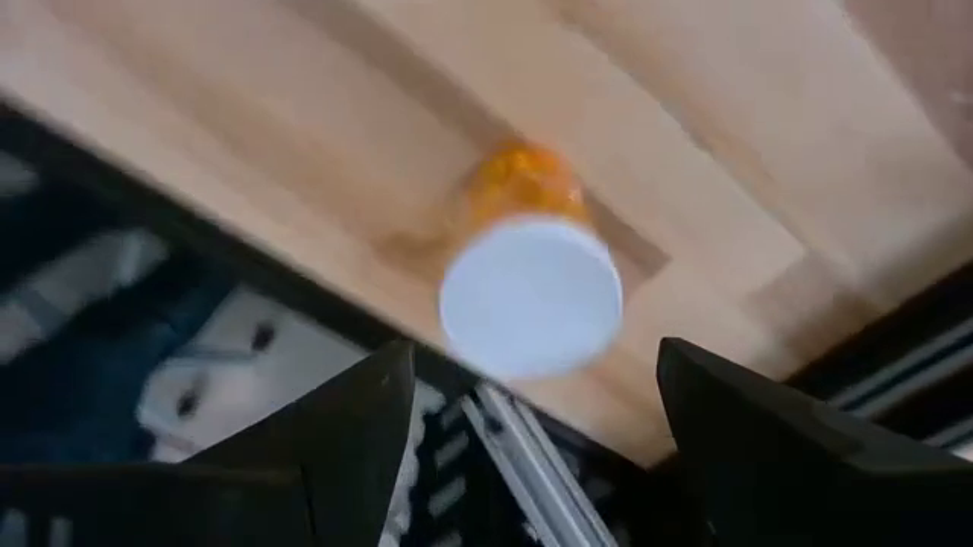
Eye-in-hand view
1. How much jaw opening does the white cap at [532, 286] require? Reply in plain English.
Looks like 1.7 inches.
